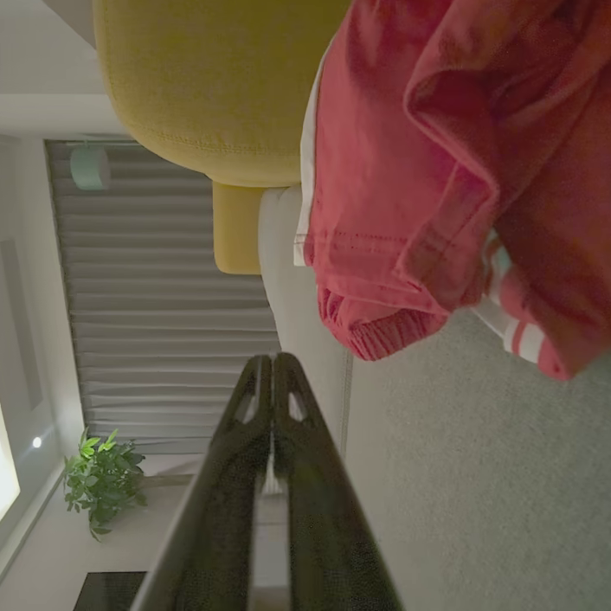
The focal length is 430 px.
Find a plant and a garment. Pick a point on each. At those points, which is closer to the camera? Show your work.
Plant: pixel (105, 473), depth ≈ 349.9 cm
Garment: pixel (497, 88), depth ≈ 12.7 cm
Comparison: 12.7 < 349.9
Closer: garment
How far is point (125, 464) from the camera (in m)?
3.531
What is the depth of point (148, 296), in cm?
396.5
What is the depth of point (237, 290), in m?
3.988
